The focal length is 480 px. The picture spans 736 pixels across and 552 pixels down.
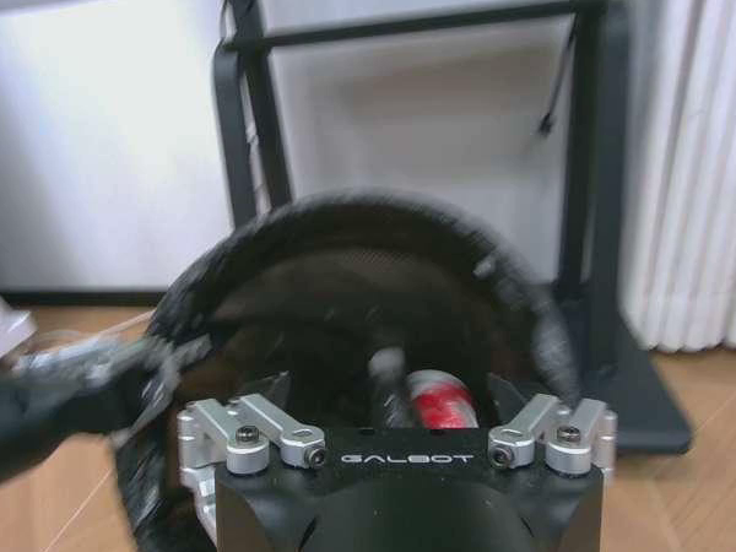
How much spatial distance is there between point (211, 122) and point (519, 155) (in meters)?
0.62

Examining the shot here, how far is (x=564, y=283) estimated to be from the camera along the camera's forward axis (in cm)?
88.7

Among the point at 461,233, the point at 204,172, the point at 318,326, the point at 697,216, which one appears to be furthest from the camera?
the point at 204,172

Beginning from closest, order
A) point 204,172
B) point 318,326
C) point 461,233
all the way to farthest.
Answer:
point 461,233, point 318,326, point 204,172

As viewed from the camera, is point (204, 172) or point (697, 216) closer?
point (697, 216)

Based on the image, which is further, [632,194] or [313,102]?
[313,102]

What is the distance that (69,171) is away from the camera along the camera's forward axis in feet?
3.63

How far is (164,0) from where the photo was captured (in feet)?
2.94

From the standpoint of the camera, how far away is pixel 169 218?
1.11 meters

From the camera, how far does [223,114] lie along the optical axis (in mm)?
696

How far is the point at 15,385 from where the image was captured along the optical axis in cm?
21.9

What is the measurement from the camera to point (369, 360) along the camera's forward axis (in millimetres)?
346

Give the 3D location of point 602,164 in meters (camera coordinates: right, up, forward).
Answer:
(0.309, 0.146, 0.628)

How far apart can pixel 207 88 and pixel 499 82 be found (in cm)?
56.5

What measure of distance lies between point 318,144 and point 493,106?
13.52 inches

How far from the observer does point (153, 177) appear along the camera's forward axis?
107.2 centimetres

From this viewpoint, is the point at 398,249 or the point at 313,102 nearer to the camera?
the point at 398,249

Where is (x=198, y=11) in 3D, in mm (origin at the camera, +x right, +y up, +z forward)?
(-318, 496, 893)

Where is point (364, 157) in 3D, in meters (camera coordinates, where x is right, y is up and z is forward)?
(-0.006, 0.236, 0.956)

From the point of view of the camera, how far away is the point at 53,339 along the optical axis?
45.18 inches

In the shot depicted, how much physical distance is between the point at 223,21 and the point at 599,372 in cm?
88.8

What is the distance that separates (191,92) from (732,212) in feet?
3.23

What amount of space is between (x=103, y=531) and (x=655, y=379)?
2.655 ft
